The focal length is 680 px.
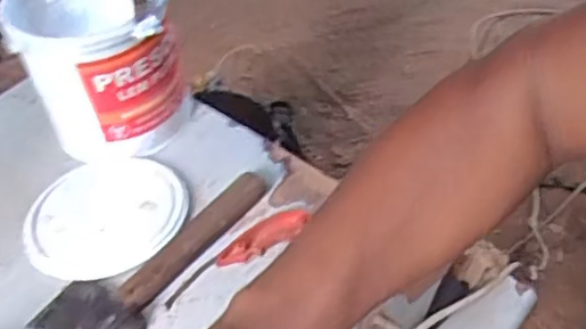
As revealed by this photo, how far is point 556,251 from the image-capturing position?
4.793ft

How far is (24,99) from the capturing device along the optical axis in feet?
3.148

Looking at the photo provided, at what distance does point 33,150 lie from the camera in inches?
35.00

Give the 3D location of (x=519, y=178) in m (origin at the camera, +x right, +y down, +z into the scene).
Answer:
(0.140, 0.008, 0.409)

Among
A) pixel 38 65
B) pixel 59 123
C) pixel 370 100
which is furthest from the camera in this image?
pixel 370 100

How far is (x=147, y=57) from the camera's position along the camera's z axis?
787 millimetres

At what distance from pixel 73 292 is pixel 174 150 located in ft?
0.734

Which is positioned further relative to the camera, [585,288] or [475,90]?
[585,288]

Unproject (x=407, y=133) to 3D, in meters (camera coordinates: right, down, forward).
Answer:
(0.071, -0.019, 0.413)

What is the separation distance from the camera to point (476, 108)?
16.31 inches

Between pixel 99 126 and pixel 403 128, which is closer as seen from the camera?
pixel 403 128

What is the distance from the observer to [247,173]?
81.2 cm

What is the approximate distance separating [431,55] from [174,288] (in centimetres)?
140.3

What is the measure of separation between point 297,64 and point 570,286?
100.1 cm

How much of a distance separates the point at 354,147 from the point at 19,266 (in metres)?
1.133

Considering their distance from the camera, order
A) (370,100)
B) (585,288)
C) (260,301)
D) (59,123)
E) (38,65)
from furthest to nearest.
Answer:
(370,100)
(585,288)
(59,123)
(38,65)
(260,301)

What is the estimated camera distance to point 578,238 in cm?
146.1

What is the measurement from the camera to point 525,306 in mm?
685

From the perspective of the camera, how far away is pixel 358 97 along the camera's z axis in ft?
6.140

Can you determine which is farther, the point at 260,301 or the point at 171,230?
the point at 171,230

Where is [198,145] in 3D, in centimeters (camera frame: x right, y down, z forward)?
(-12.1, -2.5, 88.0)

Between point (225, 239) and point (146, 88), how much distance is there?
0.200 m

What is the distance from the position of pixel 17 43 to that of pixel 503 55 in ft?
1.818
